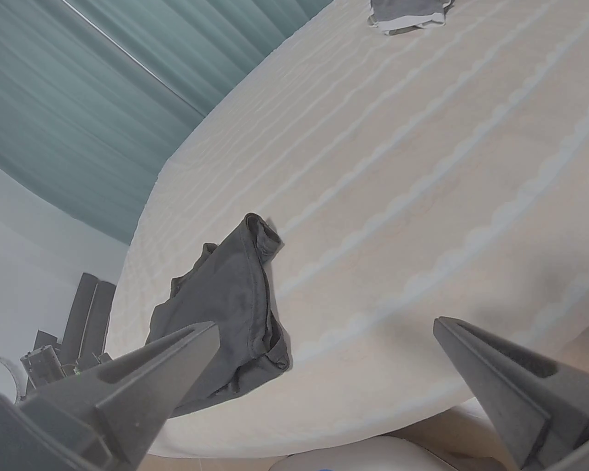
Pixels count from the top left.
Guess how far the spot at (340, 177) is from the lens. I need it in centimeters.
Approximately 27.8 cm.
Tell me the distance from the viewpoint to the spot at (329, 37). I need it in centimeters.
Approximately 56.9 cm.
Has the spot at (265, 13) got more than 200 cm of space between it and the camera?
No.
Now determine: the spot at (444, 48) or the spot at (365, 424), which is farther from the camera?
The spot at (444, 48).
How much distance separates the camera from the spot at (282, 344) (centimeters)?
Approximately 22.6 cm.
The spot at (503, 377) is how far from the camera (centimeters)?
Approximately 4.7 cm.
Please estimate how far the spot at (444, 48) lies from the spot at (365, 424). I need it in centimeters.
Approximately 45.6 cm.
